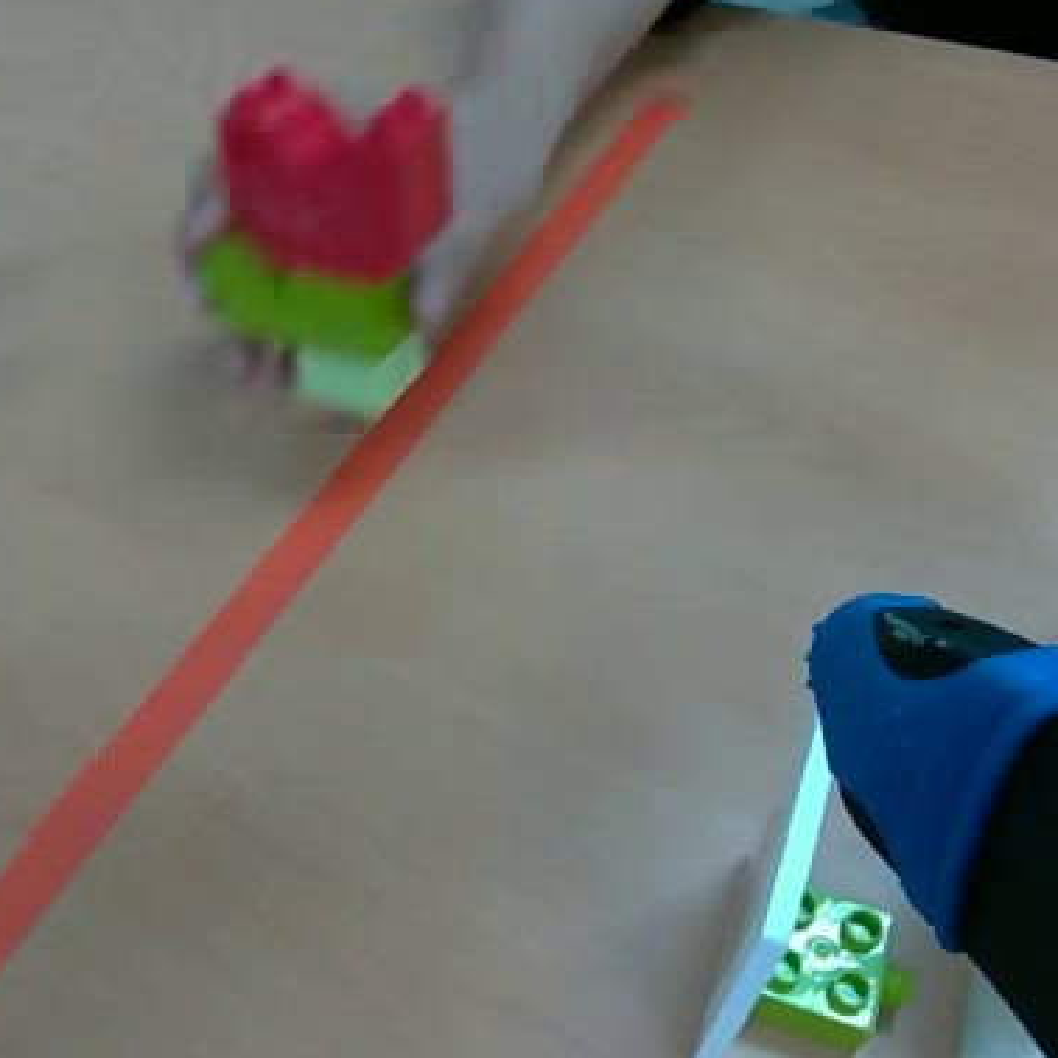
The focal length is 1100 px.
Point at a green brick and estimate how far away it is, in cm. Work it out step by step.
Location: (829, 989)
Edge pixels: (813, 1039), (873, 907)
Span in the image = sqrt((873 - 813)^2 + (1039 - 907)^2) = 145 px
Physical span ≈ 3.7 cm
Distance = focal length * physical span / span in the image = 1100 * 3.7 / 145 = 28.1 cm
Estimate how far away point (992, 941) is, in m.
0.095
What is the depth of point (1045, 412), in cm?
40.0
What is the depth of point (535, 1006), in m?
0.296
